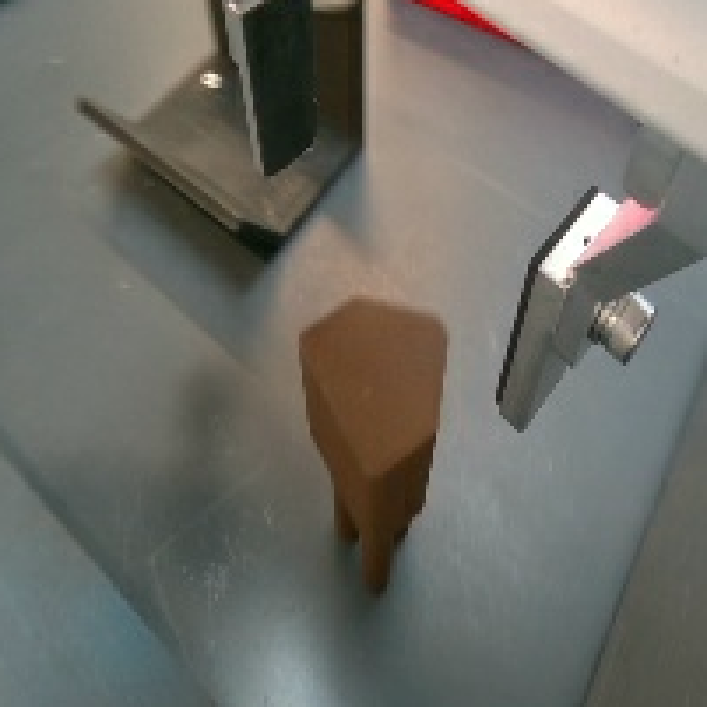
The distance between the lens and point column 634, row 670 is 0.192 metres.
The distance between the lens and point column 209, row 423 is 0.258 metres.
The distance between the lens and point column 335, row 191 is 0.320 metres.
